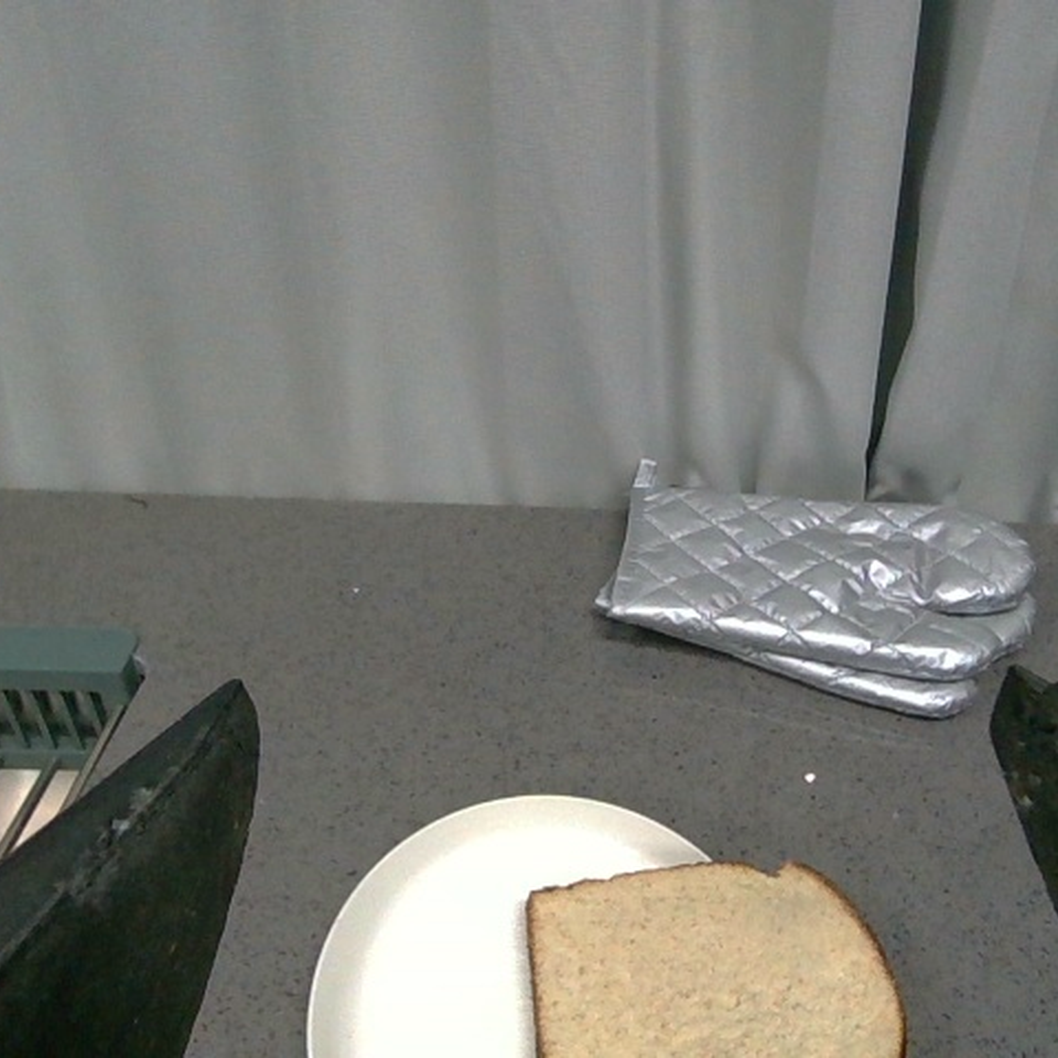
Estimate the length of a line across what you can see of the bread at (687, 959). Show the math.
Physical span ≈ 13.7 cm
Edge pixels: (532, 959), (884, 959)
Apparent span = 884 - 532 = 352 px
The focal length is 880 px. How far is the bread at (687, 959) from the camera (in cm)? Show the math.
Depth = focal length * physical span / apparent span = 880 * 13.7 / 352 = 34.2 cm
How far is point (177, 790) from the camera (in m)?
0.079
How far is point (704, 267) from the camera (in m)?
0.564
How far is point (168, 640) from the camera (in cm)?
52.9
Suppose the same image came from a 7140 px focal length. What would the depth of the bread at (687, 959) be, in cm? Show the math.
Depth = focal length * physical span / apparent span = 7140 * 13.7 / 352 = 277.9 cm
